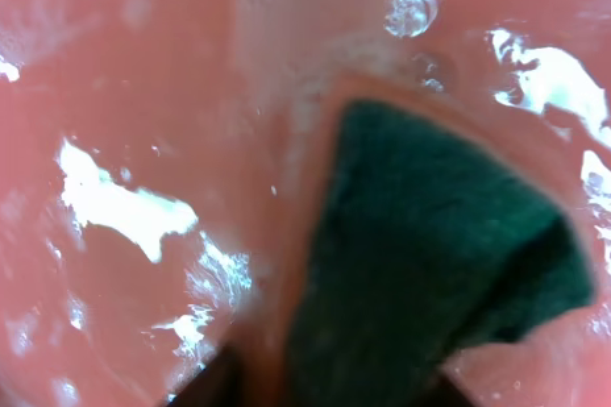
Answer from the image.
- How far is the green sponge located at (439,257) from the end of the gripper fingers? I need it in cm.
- Roughly 3.8 cm
